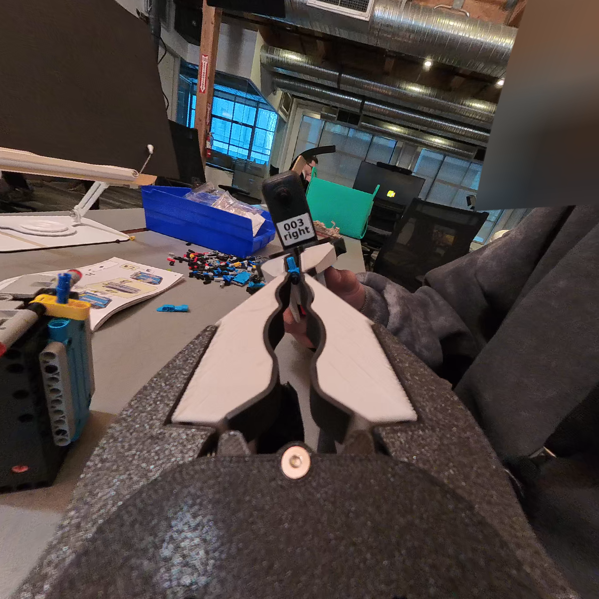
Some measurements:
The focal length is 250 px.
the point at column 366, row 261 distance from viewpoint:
3.4 m
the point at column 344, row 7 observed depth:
2.6 m
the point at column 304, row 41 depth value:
4.4 m
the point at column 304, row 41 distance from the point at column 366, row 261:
4.2 m
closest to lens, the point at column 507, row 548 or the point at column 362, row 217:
the point at column 507, row 548
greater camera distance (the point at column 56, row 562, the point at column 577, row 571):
the point at column 577, row 571
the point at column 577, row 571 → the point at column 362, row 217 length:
1.5 m
